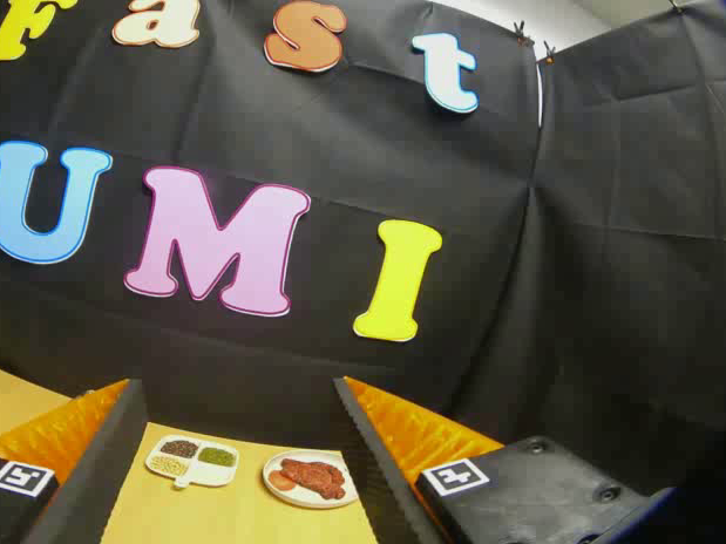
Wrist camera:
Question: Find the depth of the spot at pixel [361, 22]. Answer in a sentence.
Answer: Relative to the camera, the spot at pixel [361, 22] sits at a depth of 0.785 m.

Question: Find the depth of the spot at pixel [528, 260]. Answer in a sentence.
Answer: Relative to the camera, the spot at pixel [528, 260] sits at a depth of 0.947 m.

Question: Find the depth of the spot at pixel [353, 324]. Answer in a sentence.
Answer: Relative to the camera, the spot at pixel [353, 324] sits at a depth of 0.840 m.

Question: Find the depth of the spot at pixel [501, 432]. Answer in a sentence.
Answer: Relative to the camera, the spot at pixel [501, 432] sits at a depth of 0.946 m.

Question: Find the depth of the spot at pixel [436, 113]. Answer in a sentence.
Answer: Relative to the camera, the spot at pixel [436, 113] sits at a depth of 0.852 m.

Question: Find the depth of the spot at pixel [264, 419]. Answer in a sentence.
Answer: Relative to the camera, the spot at pixel [264, 419] sits at a depth of 0.801 m.

